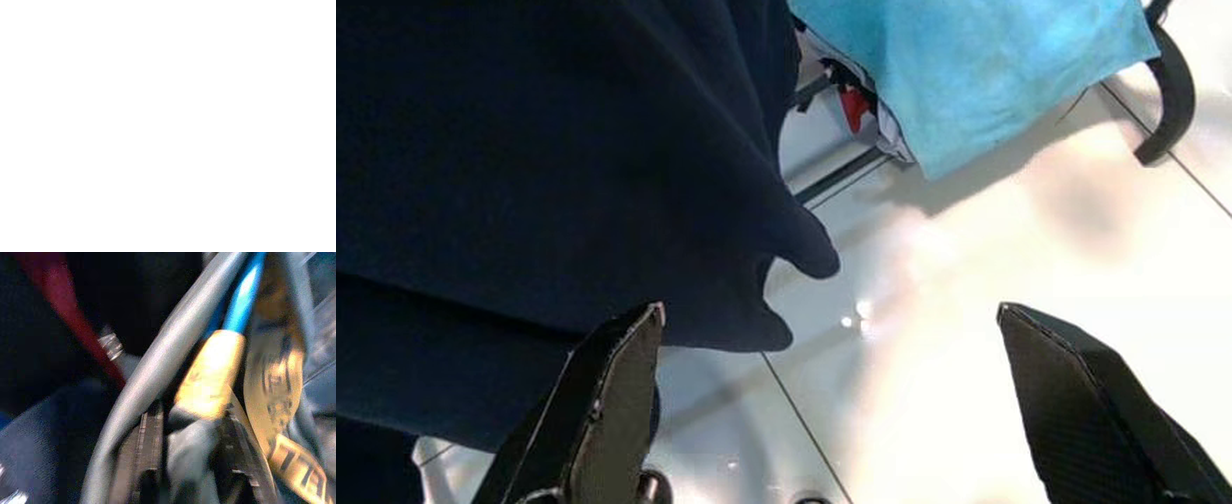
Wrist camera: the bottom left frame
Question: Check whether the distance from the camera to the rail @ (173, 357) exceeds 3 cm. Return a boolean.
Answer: true

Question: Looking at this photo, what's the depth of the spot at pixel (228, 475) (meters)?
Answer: From the lens, the spot at pixel (228, 475) is about 0.063 m away.

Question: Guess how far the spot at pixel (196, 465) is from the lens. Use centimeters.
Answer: The z-distance from the camera to the spot at pixel (196, 465) is 6.8 cm.

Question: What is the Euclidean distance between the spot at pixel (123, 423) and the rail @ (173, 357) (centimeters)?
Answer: A string stretched from the spot at pixel (123, 423) to the rail @ (173, 357) would measure 2.8 cm.

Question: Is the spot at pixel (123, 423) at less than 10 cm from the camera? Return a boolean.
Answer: true

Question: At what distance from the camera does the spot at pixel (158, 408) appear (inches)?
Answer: The range from the camera to the spot at pixel (158, 408) is 3.1 in.

